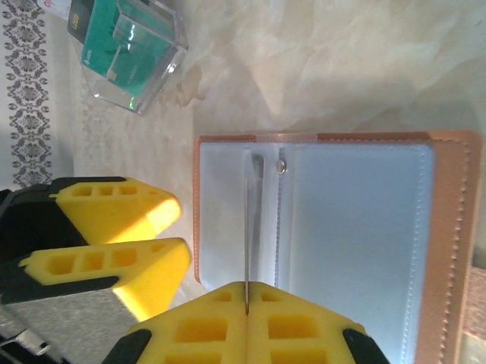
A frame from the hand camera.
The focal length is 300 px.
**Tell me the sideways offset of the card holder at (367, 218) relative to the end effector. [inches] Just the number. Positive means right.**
1.8

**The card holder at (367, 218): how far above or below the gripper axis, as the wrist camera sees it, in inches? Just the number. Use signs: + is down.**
-0.6

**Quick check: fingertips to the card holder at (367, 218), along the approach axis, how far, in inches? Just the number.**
0.9

